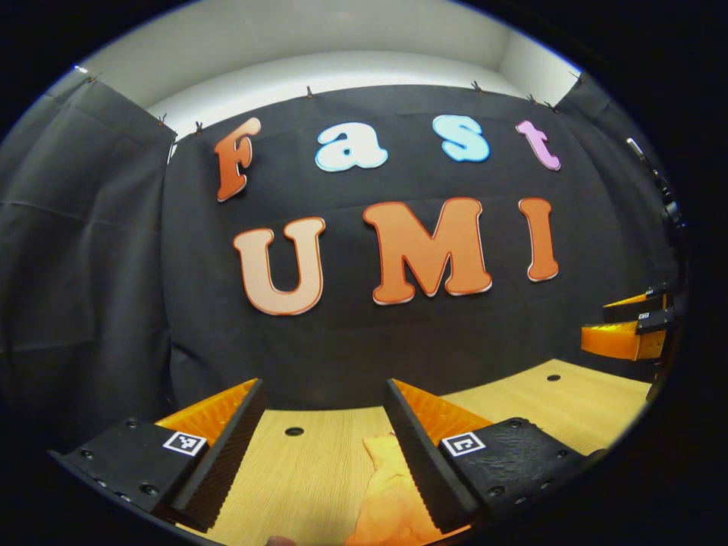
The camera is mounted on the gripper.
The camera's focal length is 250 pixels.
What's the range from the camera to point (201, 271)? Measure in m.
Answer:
I'd say 0.732 m.
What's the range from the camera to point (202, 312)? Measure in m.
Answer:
I'd say 0.717 m.
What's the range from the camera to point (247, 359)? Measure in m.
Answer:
I'd say 0.708 m.
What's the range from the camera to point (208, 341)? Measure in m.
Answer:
I'd say 0.707 m.
